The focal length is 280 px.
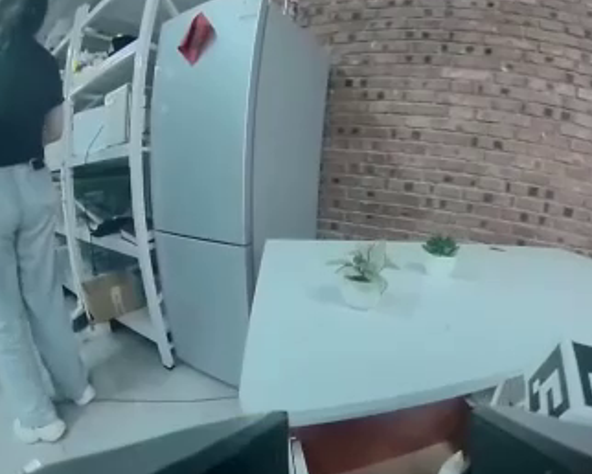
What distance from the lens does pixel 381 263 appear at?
0.37 m

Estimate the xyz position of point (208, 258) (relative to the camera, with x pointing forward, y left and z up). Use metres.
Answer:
(1.061, 0.327, -0.075)

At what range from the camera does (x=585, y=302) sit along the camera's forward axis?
36.1cm

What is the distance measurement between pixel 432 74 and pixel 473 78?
181 millimetres

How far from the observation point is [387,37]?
1139 mm

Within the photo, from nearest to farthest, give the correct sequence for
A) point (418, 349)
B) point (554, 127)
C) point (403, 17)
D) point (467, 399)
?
1. point (418, 349)
2. point (467, 399)
3. point (554, 127)
4. point (403, 17)

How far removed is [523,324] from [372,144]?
1120 mm

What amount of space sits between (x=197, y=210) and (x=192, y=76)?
480 millimetres

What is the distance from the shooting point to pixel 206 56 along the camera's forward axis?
91.3cm

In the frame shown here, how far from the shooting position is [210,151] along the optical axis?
967 millimetres

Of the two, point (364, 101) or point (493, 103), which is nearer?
point (493, 103)

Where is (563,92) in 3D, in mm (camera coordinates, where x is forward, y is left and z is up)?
(764, -1060, 667)

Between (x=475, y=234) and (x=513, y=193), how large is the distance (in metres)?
0.25

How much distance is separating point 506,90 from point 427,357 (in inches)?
48.91

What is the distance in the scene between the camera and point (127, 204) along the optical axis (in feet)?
7.08

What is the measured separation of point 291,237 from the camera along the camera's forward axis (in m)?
1.22

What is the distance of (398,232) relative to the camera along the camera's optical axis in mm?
1272

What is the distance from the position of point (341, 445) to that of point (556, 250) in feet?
3.82

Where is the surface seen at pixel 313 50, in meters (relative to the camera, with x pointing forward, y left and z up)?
(1.103, -0.037, 0.798)

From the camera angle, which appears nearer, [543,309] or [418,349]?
[418,349]

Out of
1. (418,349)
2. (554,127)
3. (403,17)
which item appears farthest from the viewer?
(403,17)

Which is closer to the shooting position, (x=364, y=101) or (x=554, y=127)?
(x=554, y=127)

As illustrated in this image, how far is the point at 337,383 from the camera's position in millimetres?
236
